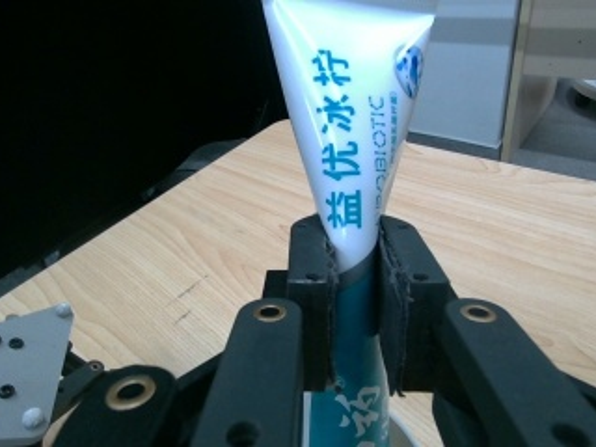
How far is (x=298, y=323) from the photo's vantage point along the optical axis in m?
0.068

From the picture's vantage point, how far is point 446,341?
0.222ft

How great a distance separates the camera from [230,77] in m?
1.615

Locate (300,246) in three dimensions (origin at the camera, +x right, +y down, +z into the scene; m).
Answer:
(0.001, 0.005, 0.088)

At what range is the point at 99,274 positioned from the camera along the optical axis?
1.210 ft

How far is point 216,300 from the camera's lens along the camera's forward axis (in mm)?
316

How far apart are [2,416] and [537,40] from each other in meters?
1.389

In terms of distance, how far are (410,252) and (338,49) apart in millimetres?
44

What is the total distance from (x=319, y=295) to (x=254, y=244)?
287 millimetres

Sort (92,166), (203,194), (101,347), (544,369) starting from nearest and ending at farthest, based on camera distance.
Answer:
(544,369) < (101,347) < (203,194) < (92,166)

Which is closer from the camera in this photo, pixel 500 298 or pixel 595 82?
pixel 500 298

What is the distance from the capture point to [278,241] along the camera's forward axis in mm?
358

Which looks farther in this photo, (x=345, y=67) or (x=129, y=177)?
(x=129, y=177)

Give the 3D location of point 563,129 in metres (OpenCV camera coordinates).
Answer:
(1.009, -0.358, 1.487)

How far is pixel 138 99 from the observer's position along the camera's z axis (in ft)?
4.488

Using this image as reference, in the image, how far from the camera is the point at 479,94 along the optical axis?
1.297 metres

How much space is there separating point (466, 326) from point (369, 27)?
60mm

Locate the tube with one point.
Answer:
(352, 140)
